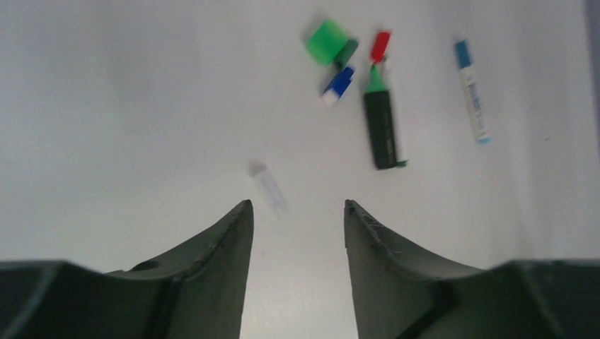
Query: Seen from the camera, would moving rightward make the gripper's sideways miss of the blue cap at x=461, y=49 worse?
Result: No.
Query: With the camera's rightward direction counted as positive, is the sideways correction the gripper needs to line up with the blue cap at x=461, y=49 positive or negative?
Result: Positive.
